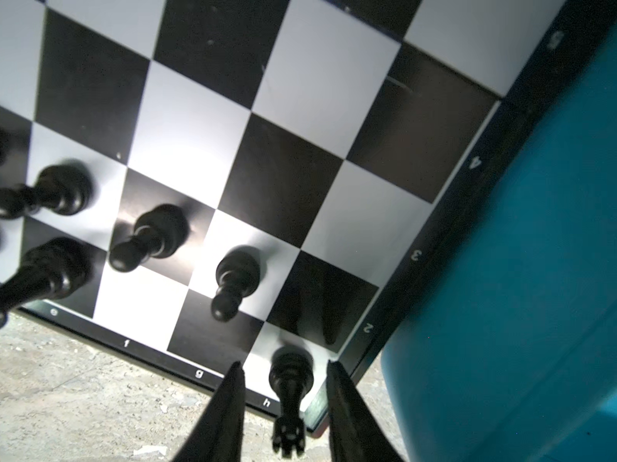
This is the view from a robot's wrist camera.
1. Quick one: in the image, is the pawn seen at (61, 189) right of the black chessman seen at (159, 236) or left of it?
left
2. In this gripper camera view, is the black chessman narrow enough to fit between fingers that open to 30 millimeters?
yes
